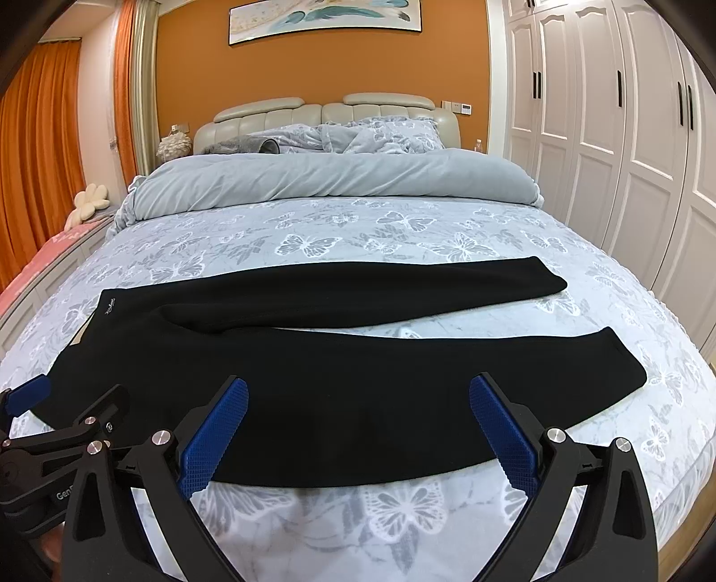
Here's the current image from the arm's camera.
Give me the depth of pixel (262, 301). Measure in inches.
14.2
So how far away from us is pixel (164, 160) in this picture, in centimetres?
152.6
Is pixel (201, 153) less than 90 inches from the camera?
yes
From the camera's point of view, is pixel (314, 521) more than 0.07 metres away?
yes
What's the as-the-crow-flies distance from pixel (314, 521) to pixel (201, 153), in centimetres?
147.9
